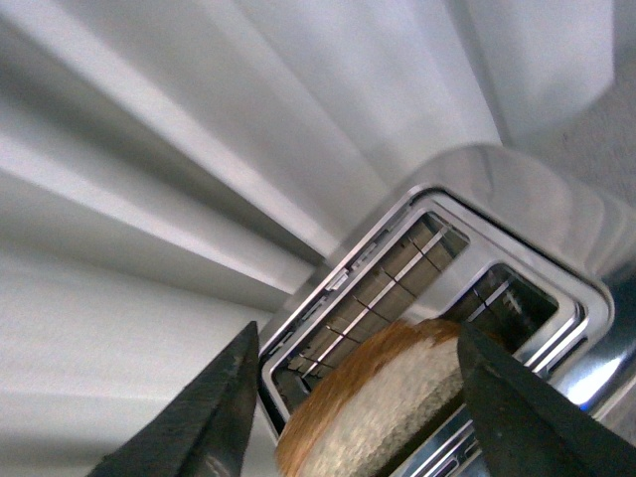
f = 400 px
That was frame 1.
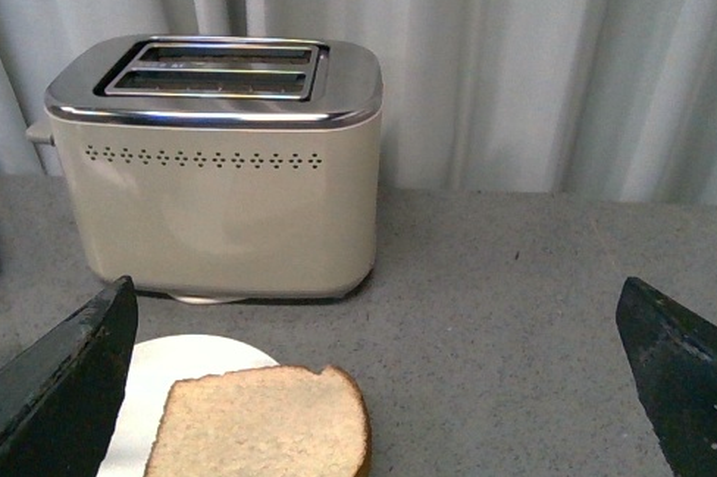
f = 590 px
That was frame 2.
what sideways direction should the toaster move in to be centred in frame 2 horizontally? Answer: right
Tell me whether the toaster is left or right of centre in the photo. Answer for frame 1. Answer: right
